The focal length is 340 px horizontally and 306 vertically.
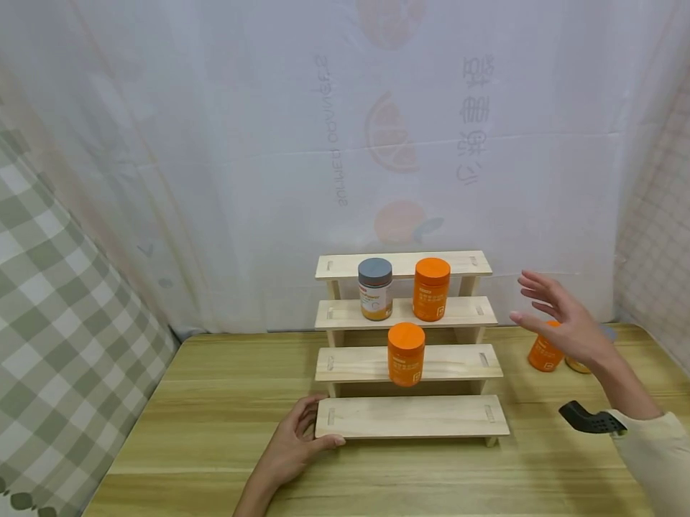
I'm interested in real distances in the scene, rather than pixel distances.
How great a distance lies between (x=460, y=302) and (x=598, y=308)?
35.4cm

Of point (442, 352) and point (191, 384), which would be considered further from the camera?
point (191, 384)

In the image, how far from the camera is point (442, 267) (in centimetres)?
49.2

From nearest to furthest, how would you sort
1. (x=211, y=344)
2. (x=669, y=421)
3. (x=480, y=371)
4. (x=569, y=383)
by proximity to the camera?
(x=669, y=421), (x=480, y=371), (x=569, y=383), (x=211, y=344)

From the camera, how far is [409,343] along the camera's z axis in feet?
1.496

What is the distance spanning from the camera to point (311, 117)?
493 millimetres

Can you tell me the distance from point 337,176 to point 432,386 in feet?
1.444

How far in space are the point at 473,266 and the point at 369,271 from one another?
0.190 metres

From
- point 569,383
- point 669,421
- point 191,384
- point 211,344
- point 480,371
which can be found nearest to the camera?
point 669,421

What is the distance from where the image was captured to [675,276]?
552mm

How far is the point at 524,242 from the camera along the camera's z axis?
0.611m

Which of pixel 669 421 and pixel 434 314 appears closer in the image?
pixel 669 421

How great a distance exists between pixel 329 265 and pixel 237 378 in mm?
323

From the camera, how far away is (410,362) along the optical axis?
0.465 m

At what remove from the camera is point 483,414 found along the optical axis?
1.687 ft

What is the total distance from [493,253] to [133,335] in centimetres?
69.0

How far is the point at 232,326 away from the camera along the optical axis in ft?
2.545

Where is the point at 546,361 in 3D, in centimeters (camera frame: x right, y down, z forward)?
(37.9, 21.5, 60.4)

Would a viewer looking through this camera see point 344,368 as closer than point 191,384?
Yes

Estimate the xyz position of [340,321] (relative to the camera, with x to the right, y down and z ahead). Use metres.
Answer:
(-0.007, 0.118, 0.563)

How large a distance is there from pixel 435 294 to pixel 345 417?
26.4cm

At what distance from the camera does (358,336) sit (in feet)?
2.441

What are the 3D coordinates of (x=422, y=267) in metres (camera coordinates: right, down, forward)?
(0.117, 0.016, 0.496)
